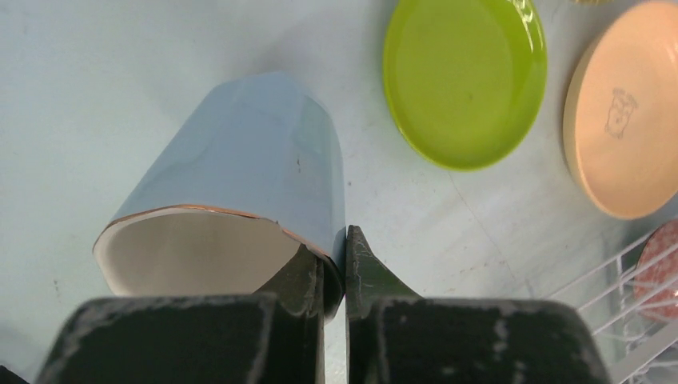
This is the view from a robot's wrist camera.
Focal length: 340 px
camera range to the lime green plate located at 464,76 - 11 inches
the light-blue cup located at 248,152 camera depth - 4 inches
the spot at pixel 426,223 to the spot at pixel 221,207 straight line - 9 inches
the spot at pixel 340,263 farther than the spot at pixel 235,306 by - 3 inches
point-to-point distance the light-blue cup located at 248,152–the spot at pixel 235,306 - 3 inches
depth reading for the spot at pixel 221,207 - 4 inches
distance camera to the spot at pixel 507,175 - 12 inches
